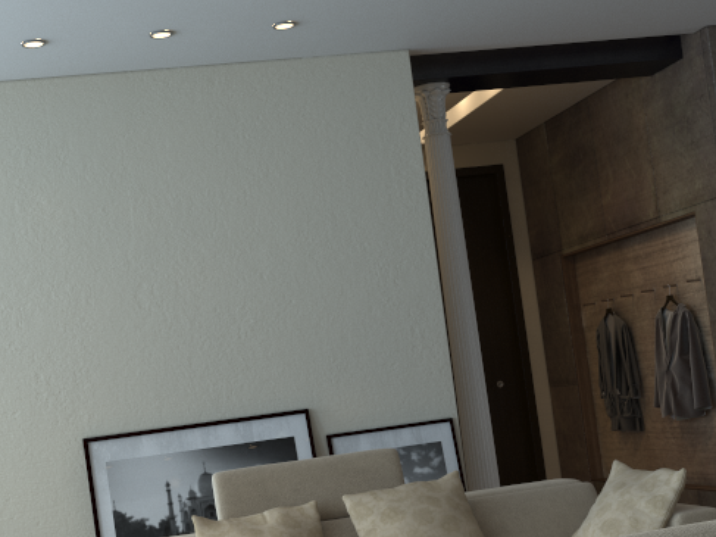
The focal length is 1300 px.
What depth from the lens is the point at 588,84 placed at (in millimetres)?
8829

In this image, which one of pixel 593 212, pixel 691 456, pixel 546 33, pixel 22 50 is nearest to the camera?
pixel 22 50

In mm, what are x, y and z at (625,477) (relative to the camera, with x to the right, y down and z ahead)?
(1071, 839, 5253)

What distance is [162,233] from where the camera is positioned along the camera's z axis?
675cm

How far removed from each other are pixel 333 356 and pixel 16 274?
5.56 feet

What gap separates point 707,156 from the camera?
7785 mm

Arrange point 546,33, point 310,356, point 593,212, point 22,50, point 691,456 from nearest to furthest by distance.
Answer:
point 22,50 < point 310,356 < point 546,33 < point 691,456 < point 593,212

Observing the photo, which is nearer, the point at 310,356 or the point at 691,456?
the point at 310,356

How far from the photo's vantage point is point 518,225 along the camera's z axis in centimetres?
1041

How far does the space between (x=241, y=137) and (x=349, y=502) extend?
245 cm

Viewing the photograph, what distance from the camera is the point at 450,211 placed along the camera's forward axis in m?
7.61

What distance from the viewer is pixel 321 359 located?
6.88m

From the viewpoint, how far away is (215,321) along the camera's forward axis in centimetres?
676

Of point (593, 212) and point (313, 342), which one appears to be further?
point (593, 212)

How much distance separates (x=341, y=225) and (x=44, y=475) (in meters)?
2.03

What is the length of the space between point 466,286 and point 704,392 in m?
1.70

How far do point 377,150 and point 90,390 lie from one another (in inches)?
78.7

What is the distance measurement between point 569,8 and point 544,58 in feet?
2.84

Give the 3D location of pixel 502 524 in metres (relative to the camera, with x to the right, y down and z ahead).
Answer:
(0.59, 1.05, 5.32)

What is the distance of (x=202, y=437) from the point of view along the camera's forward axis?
6.64 meters

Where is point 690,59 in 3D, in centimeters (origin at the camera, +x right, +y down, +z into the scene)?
(194, -121, 789)

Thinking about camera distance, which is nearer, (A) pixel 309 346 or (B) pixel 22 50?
(B) pixel 22 50

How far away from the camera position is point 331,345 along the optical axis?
6.90 metres
